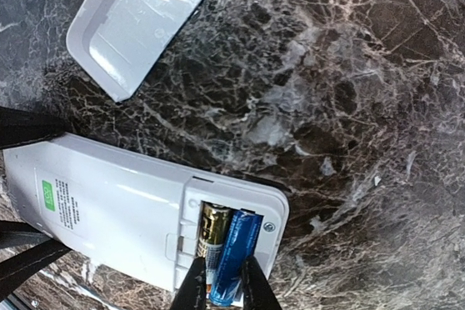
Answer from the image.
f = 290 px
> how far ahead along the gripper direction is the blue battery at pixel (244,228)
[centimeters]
Approximately 0.5 centimeters
